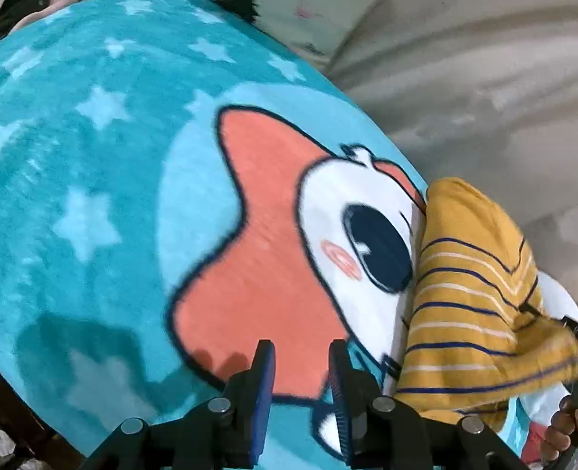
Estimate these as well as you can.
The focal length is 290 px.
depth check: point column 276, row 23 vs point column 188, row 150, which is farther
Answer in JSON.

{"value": "point column 276, row 23"}

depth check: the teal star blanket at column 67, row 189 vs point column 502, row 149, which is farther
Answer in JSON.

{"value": "point column 502, row 149"}

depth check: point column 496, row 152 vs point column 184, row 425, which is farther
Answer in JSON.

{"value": "point column 496, row 152"}

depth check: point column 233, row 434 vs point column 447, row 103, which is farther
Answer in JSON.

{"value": "point column 447, row 103"}

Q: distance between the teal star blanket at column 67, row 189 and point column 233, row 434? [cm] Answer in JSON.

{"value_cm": 20.8}

